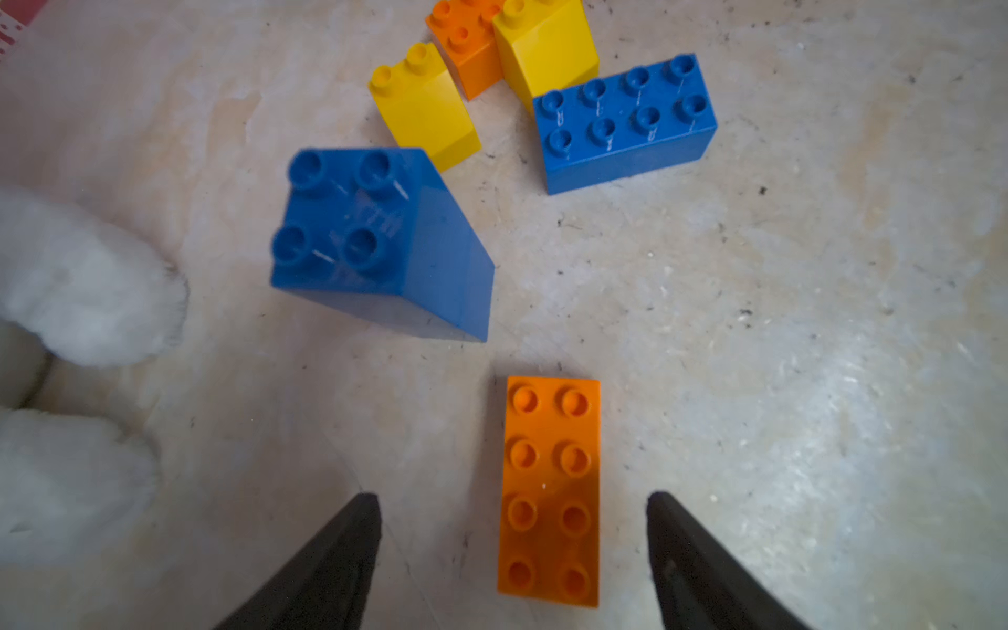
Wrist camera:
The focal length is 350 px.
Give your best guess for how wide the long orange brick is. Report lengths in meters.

around 0.031 m

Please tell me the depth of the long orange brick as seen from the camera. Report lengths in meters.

around 0.115 m

